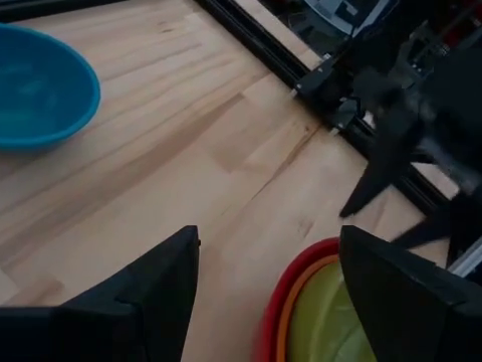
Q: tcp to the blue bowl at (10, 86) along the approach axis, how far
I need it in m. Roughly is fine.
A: 0.27 metres
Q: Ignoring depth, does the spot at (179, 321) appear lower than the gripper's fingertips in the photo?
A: yes
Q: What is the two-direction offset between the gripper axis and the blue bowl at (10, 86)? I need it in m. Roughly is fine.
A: 0.27 metres left, 0.04 metres up
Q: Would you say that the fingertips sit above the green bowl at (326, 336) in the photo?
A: yes
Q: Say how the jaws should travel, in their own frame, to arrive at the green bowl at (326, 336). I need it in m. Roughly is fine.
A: 0.06 metres right, 0.15 metres down, 0.11 metres forward
